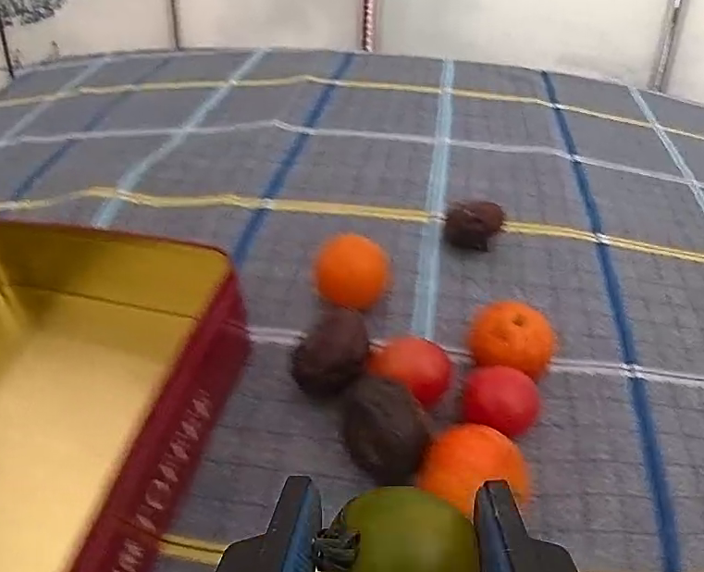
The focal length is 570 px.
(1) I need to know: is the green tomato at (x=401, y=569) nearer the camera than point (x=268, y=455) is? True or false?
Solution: True
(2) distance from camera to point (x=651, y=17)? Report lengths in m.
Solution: It's roughly 0.759 meters from the lens.
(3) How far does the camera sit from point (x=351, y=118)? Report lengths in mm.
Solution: 453 millimeters from the camera.
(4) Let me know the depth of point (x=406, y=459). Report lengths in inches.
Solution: It's 7.4 inches away.
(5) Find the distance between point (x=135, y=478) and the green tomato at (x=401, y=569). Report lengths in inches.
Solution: Estimated: 4.0 inches.
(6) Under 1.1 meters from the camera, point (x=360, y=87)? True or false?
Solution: True
